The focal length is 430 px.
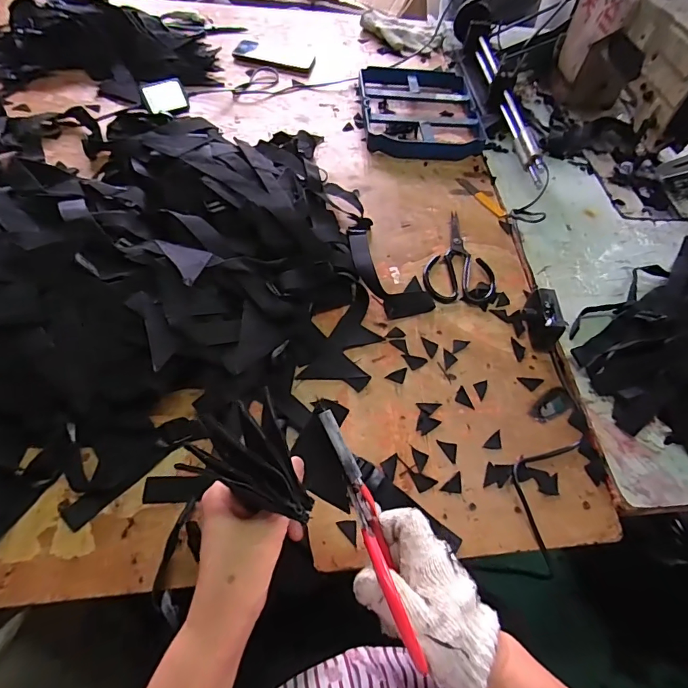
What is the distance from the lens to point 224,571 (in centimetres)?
29.2

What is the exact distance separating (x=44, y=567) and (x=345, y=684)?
29.4 cm

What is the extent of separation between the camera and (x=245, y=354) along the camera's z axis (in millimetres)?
497

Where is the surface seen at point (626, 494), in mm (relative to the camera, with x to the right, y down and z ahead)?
(318, 169, 468)

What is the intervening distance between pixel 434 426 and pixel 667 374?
11.31 inches

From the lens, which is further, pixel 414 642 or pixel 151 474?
pixel 151 474

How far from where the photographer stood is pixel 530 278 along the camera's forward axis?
633 mm

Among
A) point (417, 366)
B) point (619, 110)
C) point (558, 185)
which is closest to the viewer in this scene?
point (417, 366)

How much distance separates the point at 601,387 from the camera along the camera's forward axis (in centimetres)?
53.3

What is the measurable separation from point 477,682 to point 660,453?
0.361 meters

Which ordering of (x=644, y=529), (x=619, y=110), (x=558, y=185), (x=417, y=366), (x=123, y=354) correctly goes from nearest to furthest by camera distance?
(x=123, y=354) < (x=417, y=366) < (x=558, y=185) < (x=619, y=110) < (x=644, y=529)

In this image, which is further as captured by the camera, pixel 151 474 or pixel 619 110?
pixel 619 110

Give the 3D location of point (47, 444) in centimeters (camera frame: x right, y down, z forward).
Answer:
(-29.7, 10.2, 46.0)

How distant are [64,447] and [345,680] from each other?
33.9 cm

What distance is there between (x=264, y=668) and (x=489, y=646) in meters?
0.207

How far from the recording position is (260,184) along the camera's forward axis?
22.45 inches

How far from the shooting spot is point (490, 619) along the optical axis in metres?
0.324

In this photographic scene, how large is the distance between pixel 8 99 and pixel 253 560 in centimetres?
90.4

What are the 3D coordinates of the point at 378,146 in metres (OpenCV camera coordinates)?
(0.064, -0.353, 0.765)

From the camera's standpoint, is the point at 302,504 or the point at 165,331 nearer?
the point at 302,504

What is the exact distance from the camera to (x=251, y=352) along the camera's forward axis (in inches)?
19.76

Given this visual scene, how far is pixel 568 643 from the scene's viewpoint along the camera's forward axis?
935 millimetres

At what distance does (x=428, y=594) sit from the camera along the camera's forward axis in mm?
317
